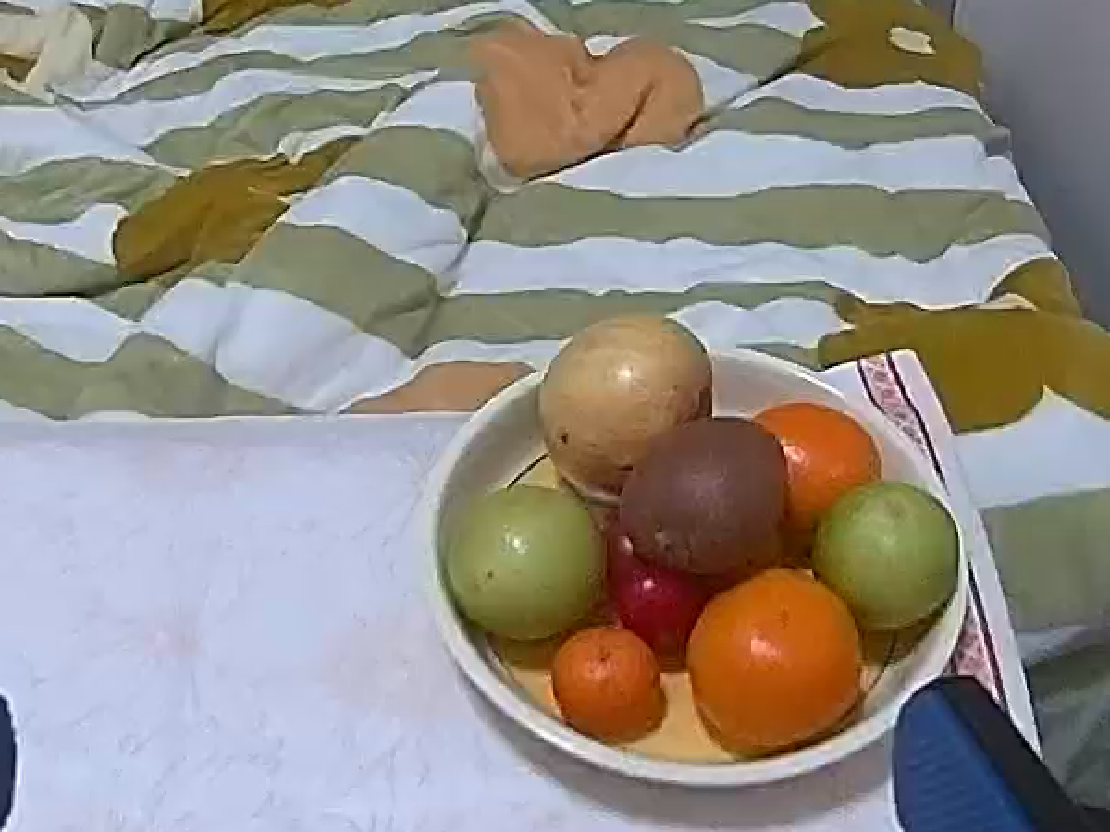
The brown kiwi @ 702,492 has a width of 5.3 centimeters.
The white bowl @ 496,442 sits 44.7 centimeters from the camera.
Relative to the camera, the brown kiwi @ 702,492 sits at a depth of 36.0 centimeters.
